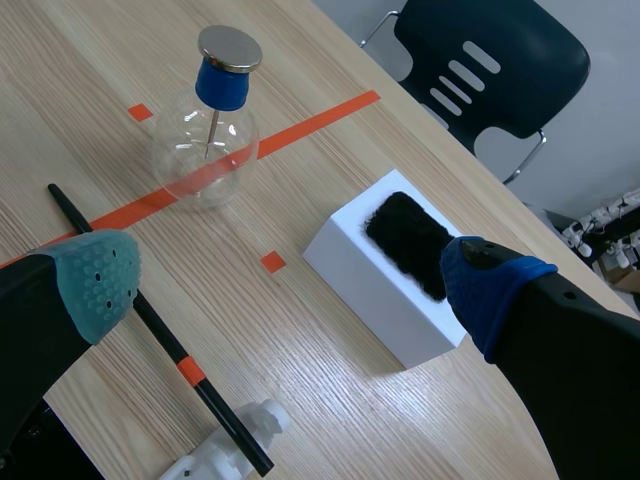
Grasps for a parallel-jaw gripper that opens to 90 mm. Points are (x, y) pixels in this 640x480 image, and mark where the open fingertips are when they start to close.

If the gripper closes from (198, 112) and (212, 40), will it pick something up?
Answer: Yes

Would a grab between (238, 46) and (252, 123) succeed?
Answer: Yes

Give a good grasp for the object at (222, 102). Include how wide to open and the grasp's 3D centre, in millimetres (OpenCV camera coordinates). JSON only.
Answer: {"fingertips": [[182, 69], [260, 95]], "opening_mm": 61, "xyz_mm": [-81, -122, 305]}

